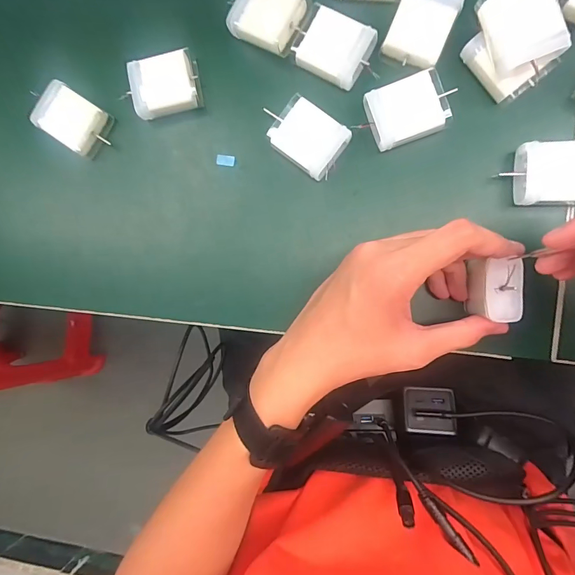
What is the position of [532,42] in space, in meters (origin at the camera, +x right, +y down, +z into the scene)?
(0.157, -0.157, 0.238)

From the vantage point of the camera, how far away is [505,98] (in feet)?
0.858

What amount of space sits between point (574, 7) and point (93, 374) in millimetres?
1228

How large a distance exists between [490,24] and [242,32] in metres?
0.169

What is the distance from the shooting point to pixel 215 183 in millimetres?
299

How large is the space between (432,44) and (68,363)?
42.76 inches

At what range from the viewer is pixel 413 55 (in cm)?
26.4

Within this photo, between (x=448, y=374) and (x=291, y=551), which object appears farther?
(x=448, y=374)

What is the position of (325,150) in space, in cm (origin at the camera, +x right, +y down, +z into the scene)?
(2.8, -10.0, 27.1)

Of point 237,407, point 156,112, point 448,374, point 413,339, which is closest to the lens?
point 413,339

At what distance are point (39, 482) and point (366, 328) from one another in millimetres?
1337

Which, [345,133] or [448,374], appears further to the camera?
[448,374]

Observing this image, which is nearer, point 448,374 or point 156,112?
point 156,112

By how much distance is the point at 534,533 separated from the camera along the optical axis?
34.4 centimetres

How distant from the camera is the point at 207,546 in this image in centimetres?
27.8

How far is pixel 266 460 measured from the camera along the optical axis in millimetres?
257

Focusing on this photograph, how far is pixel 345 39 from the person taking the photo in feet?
0.872

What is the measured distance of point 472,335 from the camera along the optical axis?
24.2cm

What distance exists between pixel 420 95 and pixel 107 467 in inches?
55.68

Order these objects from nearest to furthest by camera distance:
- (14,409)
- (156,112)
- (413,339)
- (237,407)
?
(413,339)
(237,407)
(156,112)
(14,409)

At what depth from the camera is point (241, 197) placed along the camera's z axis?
0.298 m

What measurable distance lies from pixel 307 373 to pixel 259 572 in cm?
17.3

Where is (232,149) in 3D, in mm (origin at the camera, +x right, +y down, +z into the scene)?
(-44, -111, 297)
